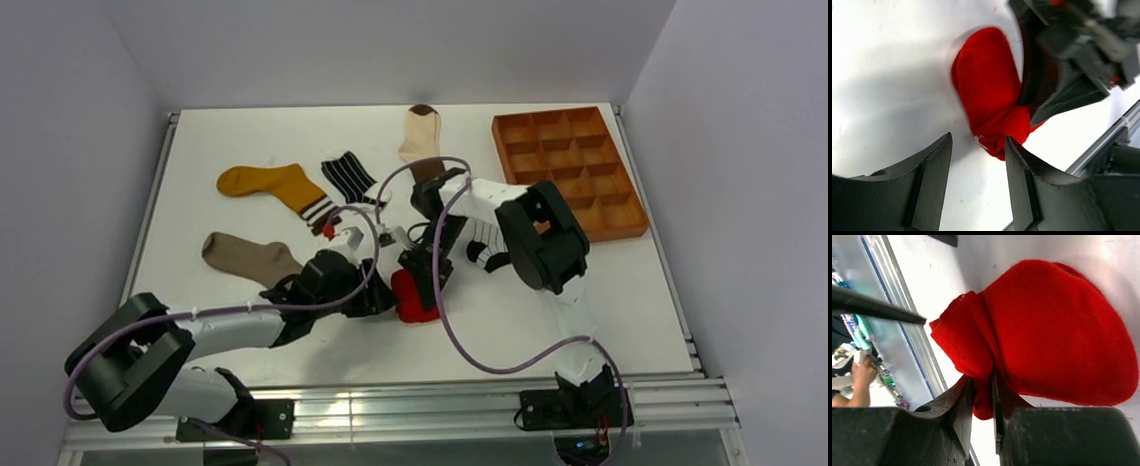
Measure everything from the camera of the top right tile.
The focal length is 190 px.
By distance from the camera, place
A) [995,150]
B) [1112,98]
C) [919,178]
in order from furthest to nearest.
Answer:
[1112,98] > [995,150] > [919,178]

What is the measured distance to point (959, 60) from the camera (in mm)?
160

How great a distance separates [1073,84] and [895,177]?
0.463ft

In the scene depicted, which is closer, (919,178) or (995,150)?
(919,178)

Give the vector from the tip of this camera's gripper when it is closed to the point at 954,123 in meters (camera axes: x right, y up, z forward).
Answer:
(-0.022, 0.011, 0.025)

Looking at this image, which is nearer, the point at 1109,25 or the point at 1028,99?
the point at 1109,25

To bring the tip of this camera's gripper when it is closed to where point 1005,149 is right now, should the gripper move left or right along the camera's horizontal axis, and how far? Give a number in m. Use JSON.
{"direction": "right", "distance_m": 0.022}

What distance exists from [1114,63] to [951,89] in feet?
0.407

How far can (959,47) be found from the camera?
167 millimetres

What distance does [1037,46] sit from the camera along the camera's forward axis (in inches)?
5.44

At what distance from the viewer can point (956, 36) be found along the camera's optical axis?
6.47 inches

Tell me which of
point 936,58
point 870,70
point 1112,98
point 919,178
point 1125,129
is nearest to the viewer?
point 919,178

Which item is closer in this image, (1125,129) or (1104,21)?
(1104,21)

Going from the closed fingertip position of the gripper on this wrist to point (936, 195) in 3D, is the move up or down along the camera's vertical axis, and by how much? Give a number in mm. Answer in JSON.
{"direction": "down", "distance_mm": 25}

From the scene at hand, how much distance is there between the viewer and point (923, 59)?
0.150 m

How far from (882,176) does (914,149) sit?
0.089 meters

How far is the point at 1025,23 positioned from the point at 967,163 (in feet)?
0.442

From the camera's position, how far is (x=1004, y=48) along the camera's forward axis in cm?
18.5

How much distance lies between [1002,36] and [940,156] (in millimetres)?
131

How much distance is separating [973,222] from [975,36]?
0.190 m

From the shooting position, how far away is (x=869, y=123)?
13.2 centimetres

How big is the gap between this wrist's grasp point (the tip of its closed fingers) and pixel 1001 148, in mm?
37

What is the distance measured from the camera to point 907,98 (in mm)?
146

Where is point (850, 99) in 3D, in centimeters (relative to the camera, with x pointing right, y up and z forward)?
(-8.9, 1.1, 12.4)

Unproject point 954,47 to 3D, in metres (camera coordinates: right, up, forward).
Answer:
(-0.027, 0.061, 0.164)

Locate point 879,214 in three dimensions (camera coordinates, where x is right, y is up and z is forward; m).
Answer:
(-0.031, -0.029, 0.055)

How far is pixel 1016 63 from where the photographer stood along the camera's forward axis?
0.696ft
